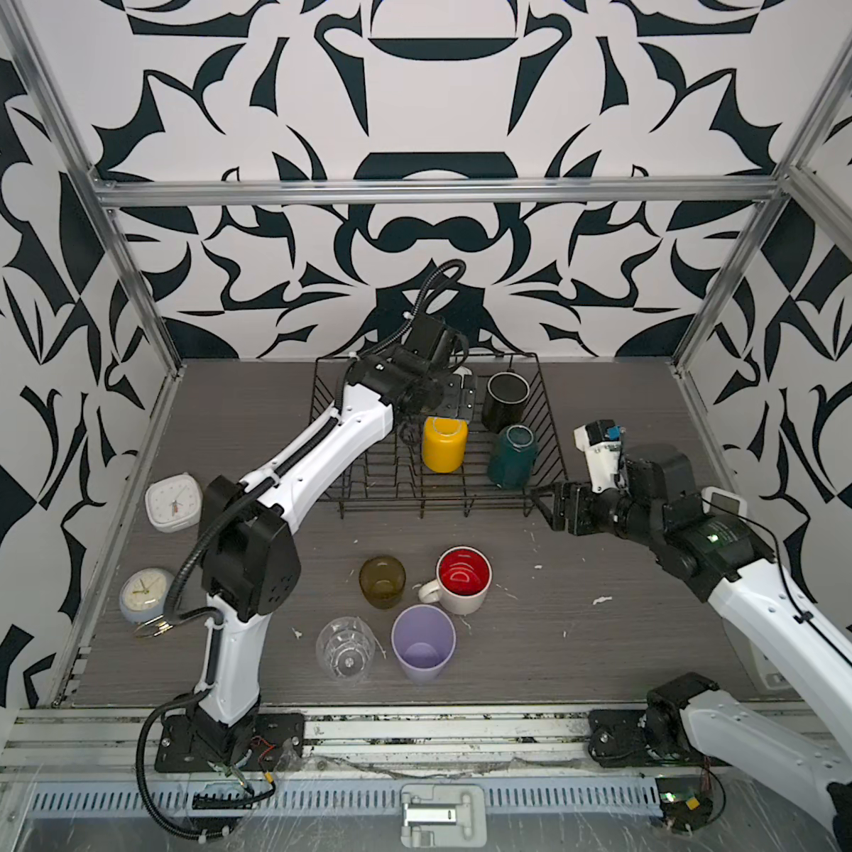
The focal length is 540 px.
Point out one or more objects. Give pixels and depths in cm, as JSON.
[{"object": "white mug red inside", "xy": [463, 578], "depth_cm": 89.6}, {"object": "cream mug dark green outside", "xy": [515, 445], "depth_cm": 92.1}, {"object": "black mug", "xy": [508, 393], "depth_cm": 101.8}, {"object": "olive green glass cup", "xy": [382, 580], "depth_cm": 89.5}]
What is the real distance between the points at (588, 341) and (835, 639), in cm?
86.2
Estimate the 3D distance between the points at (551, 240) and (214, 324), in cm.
74.1
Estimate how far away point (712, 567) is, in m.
0.518
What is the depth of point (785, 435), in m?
0.953
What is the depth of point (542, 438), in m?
1.009
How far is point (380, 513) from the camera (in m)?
0.988
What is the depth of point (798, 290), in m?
0.921
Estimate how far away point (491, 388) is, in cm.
102.5
